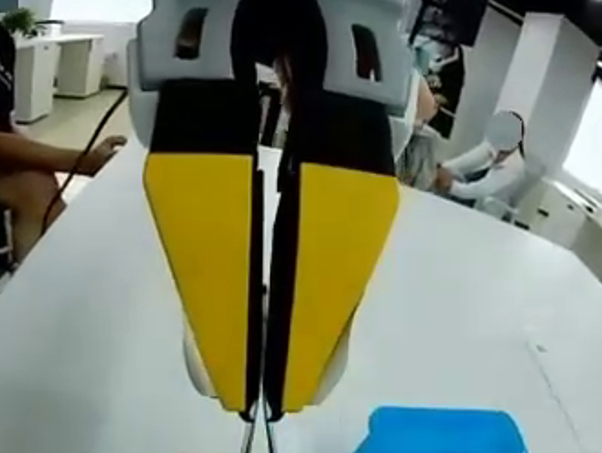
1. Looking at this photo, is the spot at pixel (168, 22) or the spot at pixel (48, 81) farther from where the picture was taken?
the spot at pixel (48, 81)
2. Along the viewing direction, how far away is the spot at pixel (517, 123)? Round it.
202 cm
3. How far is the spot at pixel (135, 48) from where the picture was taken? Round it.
9 cm
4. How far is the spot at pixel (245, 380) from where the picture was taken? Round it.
6 cm
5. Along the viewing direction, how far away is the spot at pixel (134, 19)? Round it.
377 cm
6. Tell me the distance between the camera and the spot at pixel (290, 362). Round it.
6 cm
